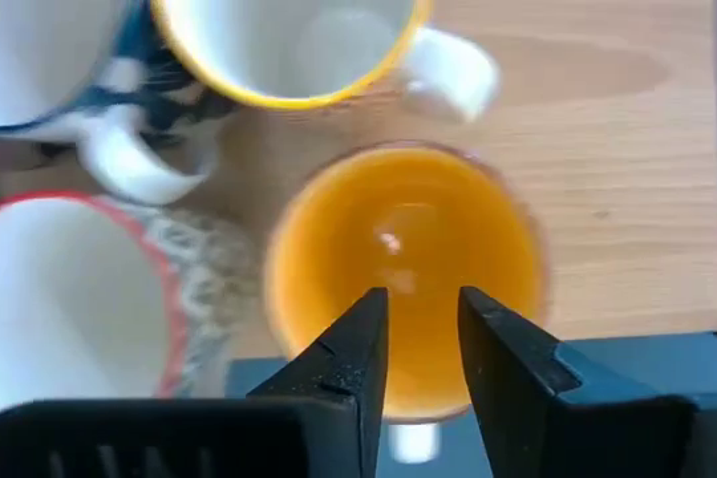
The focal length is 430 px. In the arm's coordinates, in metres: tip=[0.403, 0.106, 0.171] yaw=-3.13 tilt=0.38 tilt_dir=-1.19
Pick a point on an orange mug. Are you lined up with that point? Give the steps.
Orange mug: pixel (408, 266)
Spot straight below the gripper: (447, 272)
Offset right in the picture: about -0.016 m
Offset up in the picture: about 0.007 m
Picture right, in the arm's axes = (cos(yaw), sin(yaw)) = (cos(-3.13), sin(-3.13)) = (-1.000, -0.012)
Picture up, in the arm's axes = (-sin(yaw), cos(yaw)) = (0.012, -1.000)
Move = offset right * picture right + offset up * picture up = -0.016 * (-1.000, -0.012) + 0.007 * (0.012, -1.000) = (0.016, -0.007) m
New position = tip + move = (0.403, 0.106) + (0.016, -0.007) = (0.419, 0.099) m
Distance to move = sqrt(0.016^2 + (-0.007)^2) = 0.017 m
Lined up (within 0.02 m)? 0.017 < 0.02, so yes
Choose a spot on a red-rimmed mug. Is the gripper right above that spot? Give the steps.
Red-rimmed mug: pixel (55, 299)
Spot straight below the gripper: (447, 272)
Offset right in the picture: about -0.135 m
Offset up in the picture: about -0.002 m
Picture right, in the arm's axes = (cos(yaw), sin(yaw)) = (cos(-3.13), sin(-3.13)) = (-1.000, -0.012)
Picture up, in the arm's axes = (-sin(yaw), cos(yaw)) = (0.012, -1.000)
Move = offset right * picture right + offset up * picture up = -0.135 * (-1.000, -0.012) + (-0.002) * (0.012, -1.000) = (0.135, 0.004) m
New position = tip + move = (0.403, 0.106) + (0.135, 0.004) = (0.538, 0.110) m
Distance to move = sqrt(0.135^2 + 0.004^2) = 0.135 m
Lined up (within 0.02 m)? 0.135 >= 0.02, so no
